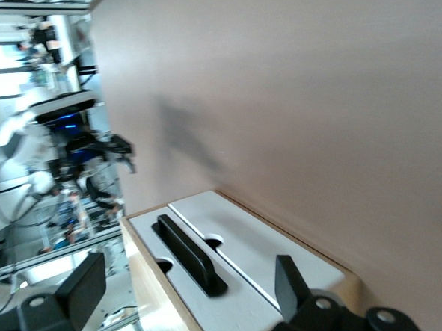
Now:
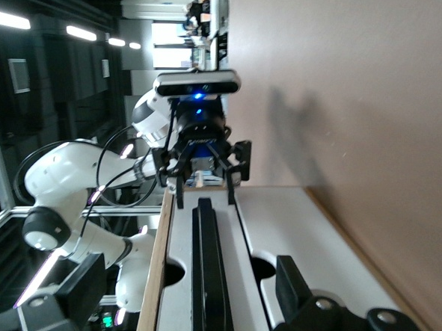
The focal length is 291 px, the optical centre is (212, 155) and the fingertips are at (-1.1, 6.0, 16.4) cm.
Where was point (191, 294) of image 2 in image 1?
[184, 269]
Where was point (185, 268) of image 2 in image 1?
[170, 260]
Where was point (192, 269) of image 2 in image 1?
[176, 258]
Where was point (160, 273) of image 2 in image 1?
[158, 267]
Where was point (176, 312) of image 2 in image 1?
[182, 280]
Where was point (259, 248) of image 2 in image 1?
[207, 233]
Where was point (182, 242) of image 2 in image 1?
[158, 247]
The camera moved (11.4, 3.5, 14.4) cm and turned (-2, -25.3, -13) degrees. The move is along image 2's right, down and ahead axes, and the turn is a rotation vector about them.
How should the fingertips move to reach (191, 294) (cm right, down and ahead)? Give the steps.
Same point in image 1: (184, 269)
Lens distortion: small
Without the rotation = (184, 269) rotated by (2, 25.3, 13) degrees = (290, 267)
Disparity in x = 290 - 191 = 99 px
Pixels from centre = 290 - 212 = 78 px
Depth = (focal length * move right - pixels from centre * move ahead) / disparity = (291 * 11.4 - 78 * 14.4) / 99 = (3317.4 - 1123.2) / 99 = 2194.2 / 99 = 22.2 cm
Right of the camera = (x - centre x) * depth / focal length = (191 - 212) * 22.2 / 291 = -1.6 cm
Down from the camera = (y - centre y) * depth / focal length = (294 - 155) * 22.2 / 291 = 10.6 cm
Offset = (right, down, depth) - fingertips = (-1.6, 10.6, 22.2) - (-1.1, 6.0, 16.4) = (-0.5, 4.6, 5.8) cm
Would closing now pinch that exact spot? no
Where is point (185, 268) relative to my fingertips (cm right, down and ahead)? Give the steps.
Same point in image 1: (170, 260)
Lens distortion: small
Without the rotation = (170, 260) rotated by (2, 25.3, 13) degrees = (278, 253)
Disparity in x = 278 - 185 = 93 px
Pixels from centre = 278 - 212 = 66 px
Depth = (focal length * move right - pixels from centre * move ahead) / disparity = (291 * 11.4 - 66 * 14.4) / 93 = (3317.4 - 950.4) / 93 = 2367 / 93 = 25.5 cm
Right of the camera = (x - centre x) * depth / focal length = (185 - 212) * 25.5 / 291 = -2.4 cm
Down from the camera = (y - centre y) * depth / focal length = (268 - 155) * 25.5 / 291 = 9.9 cm
Offset = (right, down, depth) - fingertips = (-2.4, 9.9, 25.5) - (-1.1, 6.0, 16.4) = (-1.3, 3.9, 9.1) cm
Would closing now pinch that exact spot? no
